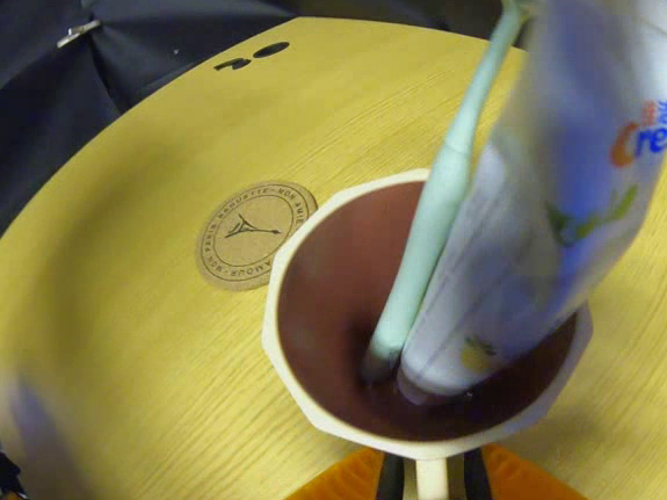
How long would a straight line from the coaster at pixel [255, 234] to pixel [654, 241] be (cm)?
25 centimetres.

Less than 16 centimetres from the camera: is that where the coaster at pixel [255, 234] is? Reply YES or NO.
NO.

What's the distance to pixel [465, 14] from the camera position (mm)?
330 millimetres.

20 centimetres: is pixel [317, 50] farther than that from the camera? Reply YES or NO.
YES.

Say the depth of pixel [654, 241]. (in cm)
15 centimetres.

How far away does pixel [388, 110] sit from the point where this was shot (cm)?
29 centimetres.

